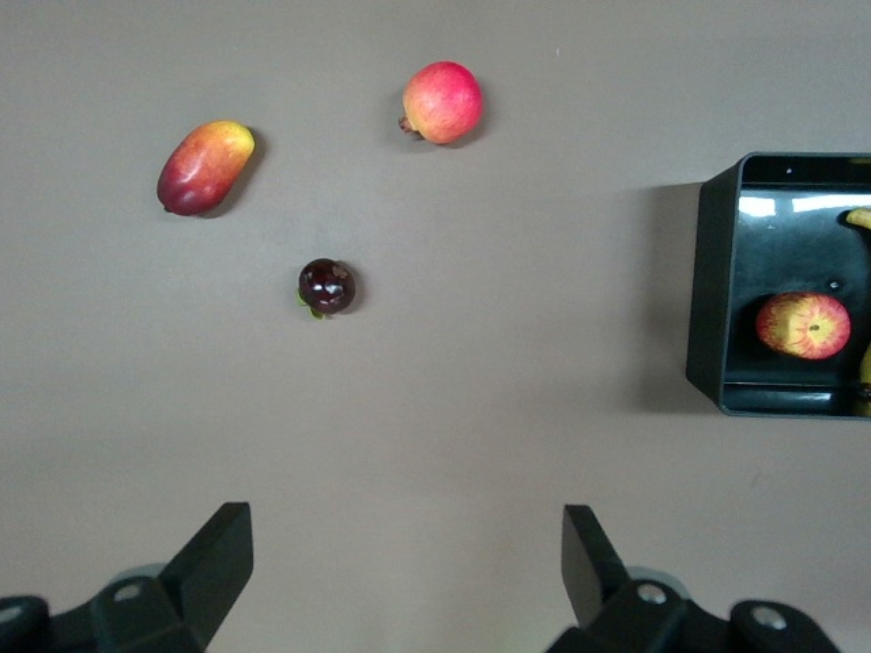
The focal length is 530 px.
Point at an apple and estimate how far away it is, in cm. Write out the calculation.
Position in the image: (803, 327)
Edges: (803, 293), (803, 358)
Apparent size = 358 − 293 = 65 px
Physical size ≈ 6.6 cm
Distance = focal length × physical size ÷ apparent size = 530 × 6.6 ÷ 65 = 53.8 cm
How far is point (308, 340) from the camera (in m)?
0.614
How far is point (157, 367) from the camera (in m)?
0.629
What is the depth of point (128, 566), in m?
0.665
